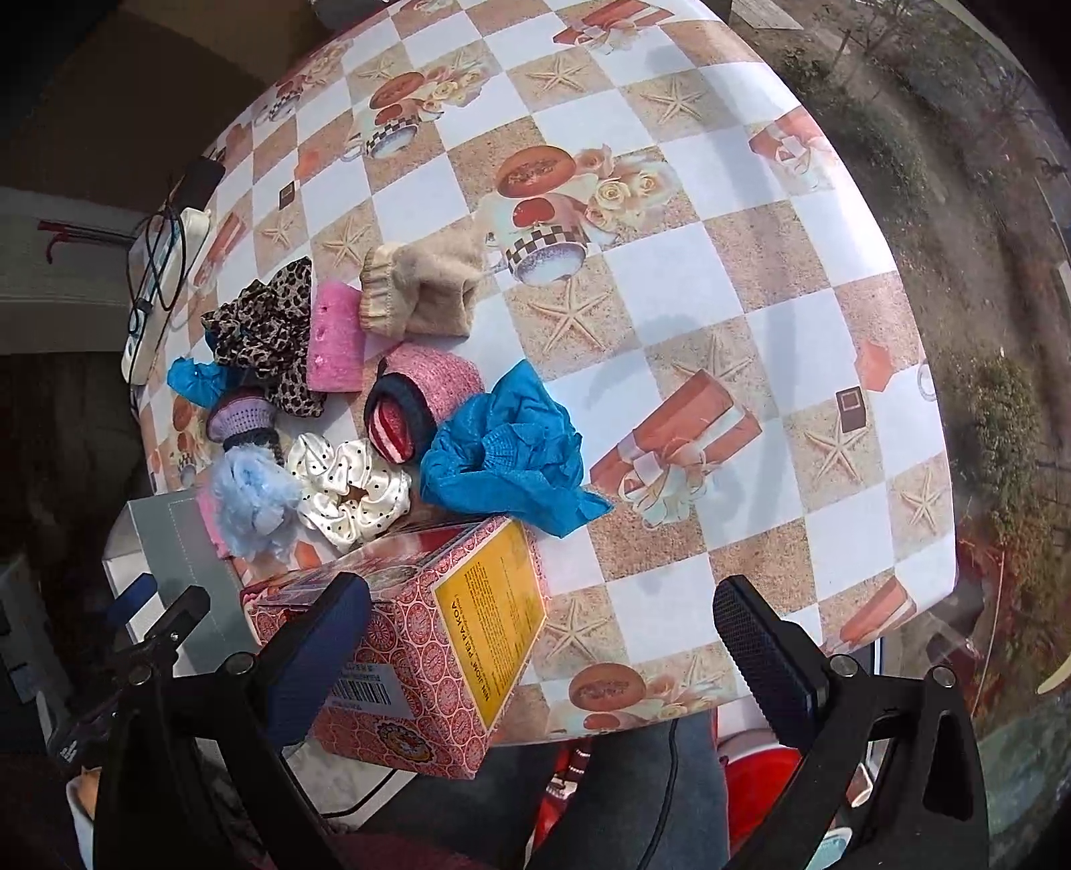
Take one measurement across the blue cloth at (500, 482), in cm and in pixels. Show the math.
Physical size ≈ 7.1 cm
Endpoints: (460, 512), (574, 429)
Size in the image = sqrt((574 - 460)^2 + (512 - 429)^2) = 141 px
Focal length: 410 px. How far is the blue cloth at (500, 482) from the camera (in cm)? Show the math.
Depth = focal length * physical size / size in the image = 410 * 7.1 / 141 = 20.6 cm
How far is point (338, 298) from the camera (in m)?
0.218
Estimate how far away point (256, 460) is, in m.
0.219
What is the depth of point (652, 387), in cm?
22.6
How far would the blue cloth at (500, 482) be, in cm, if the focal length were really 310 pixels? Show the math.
Depth = focal length * physical size / size in the image = 310 * 7.1 / 141 = 15.6 cm
